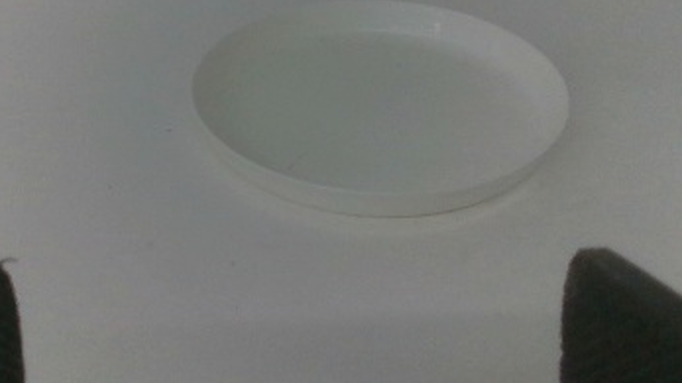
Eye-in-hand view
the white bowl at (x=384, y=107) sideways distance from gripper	right 5.9 centimeters
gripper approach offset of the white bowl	32.3 centimeters
